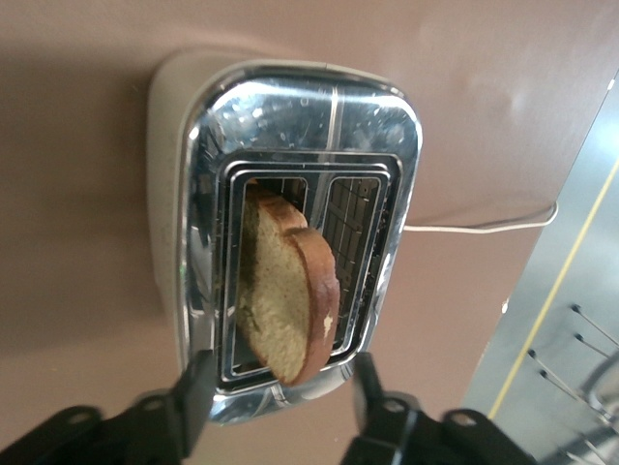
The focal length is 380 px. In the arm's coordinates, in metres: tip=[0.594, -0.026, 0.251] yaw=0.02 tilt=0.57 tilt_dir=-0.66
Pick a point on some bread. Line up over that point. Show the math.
Bread: pixel (286, 291)
Spot straight below the gripper: (237, 285)
Gap right in the image ≈ 0.021 m
Gap up in the image ≈ 0.007 m
Image right, in the arm's axes = (cos(yaw), sin(yaw)) = (cos(0.02), sin(0.02)) = (1.000, 0.020)
Image up, in the arm's axes = (-sin(yaw), cos(yaw)) = (-0.020, 1.000)
Move = gap right × image right + gap up × image up = 0.021 × (1.000, 0.020) + 0.007 × (-0.020, 1.000) = (0.021, 0.007) m
Goal = tip + move = (0.594, -0.026) + (0.021, 0.007) = (0.615, -0.019) m
Distance to move = √(0.021² + 0.007²) = 0.022 m
Lined up to begin with (within 0.02 m)? 0.022 ≥ 0.02, so no
